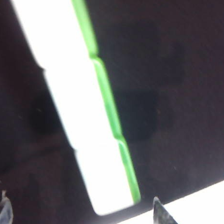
Q1. So is the tile at <111, 193> left of the fingers, or right of them?
A1. Right.

